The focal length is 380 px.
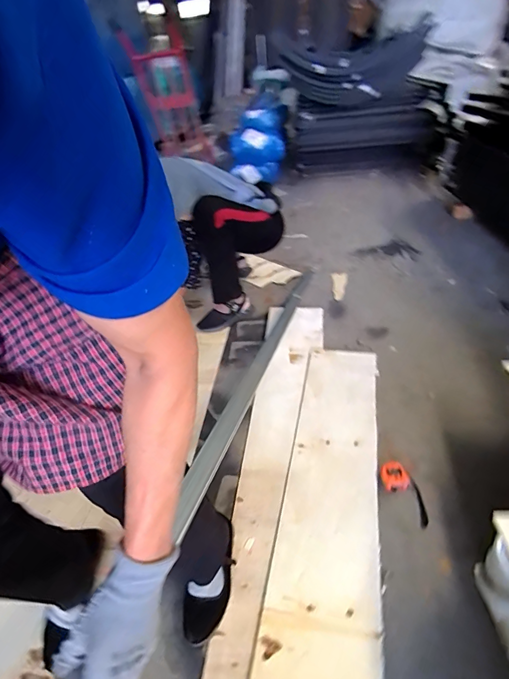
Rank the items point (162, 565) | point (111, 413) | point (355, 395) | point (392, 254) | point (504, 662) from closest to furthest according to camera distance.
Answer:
point (162, 565) → point (111, 413) → point (504, 662) → point (355, 395) → point (392, 254)

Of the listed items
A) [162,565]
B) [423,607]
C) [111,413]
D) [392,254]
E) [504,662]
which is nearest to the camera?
[162,565]

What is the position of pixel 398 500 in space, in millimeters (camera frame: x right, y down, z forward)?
(349, 391, 932)

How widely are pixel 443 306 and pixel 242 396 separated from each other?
95.8 centimetres

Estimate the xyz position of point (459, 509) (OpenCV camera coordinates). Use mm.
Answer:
(474, 393, 889)

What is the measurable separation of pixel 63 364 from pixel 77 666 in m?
0.298

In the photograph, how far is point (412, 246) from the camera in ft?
6.970

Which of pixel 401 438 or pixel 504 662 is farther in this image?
pixel 401 438

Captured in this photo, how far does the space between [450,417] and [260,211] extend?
104.5cm

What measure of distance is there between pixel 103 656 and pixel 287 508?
2.091 ft

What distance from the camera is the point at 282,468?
1029 millimetres

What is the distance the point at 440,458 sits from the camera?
1.018 metres

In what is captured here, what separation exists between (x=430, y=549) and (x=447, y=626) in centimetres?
14.1

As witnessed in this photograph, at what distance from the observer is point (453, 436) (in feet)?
3.499

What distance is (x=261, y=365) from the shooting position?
142.4 cm

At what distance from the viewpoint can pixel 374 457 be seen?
1.046 m

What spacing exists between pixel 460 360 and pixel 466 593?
71.8 cm

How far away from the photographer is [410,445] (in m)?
1.056

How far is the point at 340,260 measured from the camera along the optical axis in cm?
205.3

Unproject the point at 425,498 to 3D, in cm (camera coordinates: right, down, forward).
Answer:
(41.3, 38.3, 92.7)

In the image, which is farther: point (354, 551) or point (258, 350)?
point (258, 350)

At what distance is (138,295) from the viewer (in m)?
0.243

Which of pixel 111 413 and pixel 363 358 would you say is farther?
pixel 363 358
